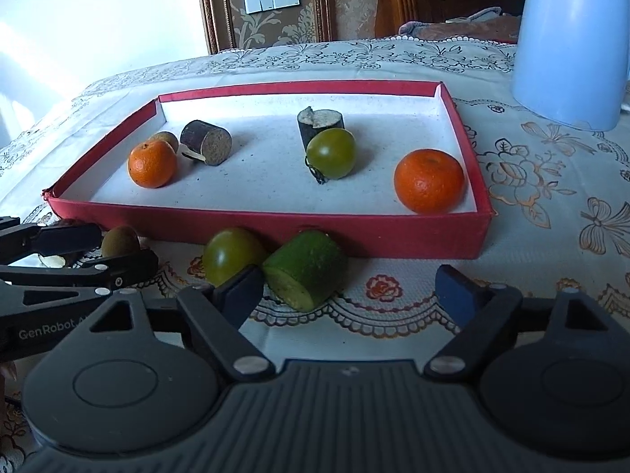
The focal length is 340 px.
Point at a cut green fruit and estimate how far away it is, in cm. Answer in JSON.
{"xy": [308, 268], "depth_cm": 14.3}
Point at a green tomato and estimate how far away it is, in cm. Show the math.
Pixel: (332, 149)
Edges: (314, 136), (353, 166)
Size in pixels = sqrt((353 - 314)**2 + (166 - 136)**2) = 49 px
True size ~ 3.2 cm
Depth = focal length * true size / size in pixels = 340 * 3.2 / 49 = 22.2 cm
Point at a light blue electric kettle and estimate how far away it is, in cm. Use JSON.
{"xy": [574, 65], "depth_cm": 27.2}
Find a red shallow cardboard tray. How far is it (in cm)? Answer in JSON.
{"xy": [263, 189], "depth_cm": 23.2}
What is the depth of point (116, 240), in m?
0.164
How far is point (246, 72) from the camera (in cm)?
47.2
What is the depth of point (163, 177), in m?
0.236
